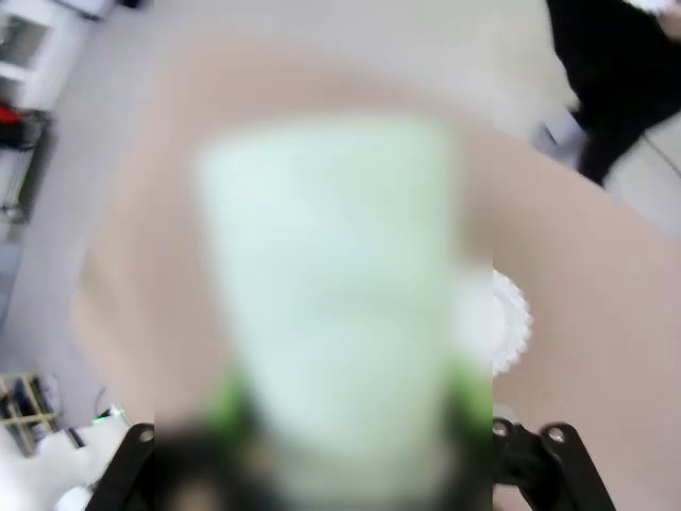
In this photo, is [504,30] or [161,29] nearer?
[504,30]

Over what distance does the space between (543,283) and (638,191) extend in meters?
1.088

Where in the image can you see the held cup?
[335,289]

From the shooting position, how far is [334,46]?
59.01 inches

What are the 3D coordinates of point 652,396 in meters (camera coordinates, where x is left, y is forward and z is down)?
(-0.266, 0.225, 0.106)

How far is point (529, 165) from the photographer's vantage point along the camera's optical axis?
0.305m

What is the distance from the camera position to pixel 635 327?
0.242 meters

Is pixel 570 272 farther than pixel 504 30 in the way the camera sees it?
No

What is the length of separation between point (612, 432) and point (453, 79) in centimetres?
130.8

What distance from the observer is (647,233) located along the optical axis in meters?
0.244

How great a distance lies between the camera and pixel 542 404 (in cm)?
27.9

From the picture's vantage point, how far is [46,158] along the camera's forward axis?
2557 millimetres

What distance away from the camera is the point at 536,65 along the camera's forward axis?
1080mm

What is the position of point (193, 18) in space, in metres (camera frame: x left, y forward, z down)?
(0.826, 1.917, -1.511)

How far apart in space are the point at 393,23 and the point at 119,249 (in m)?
1.406

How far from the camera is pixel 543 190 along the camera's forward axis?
29.7cm

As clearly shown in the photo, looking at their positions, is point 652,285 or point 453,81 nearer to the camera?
point 652,285

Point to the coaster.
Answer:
(511, 320)

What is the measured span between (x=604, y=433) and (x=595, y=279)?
0.132m
